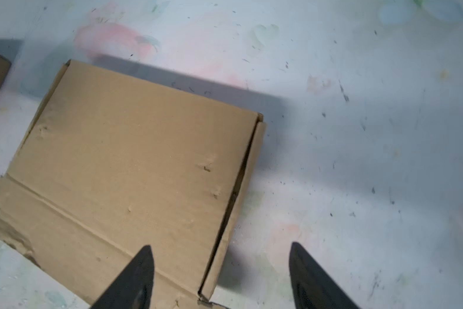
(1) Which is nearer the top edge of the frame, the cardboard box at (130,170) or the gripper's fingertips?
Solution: the cardboard box at (130,170)
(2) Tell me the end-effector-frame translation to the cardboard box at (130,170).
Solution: 9.1 centimeters left; 3.5 centimeters down; 11.4 centimeters forward
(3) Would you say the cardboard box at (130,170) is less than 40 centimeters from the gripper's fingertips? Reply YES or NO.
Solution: YES
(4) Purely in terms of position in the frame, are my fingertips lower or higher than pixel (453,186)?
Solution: lower
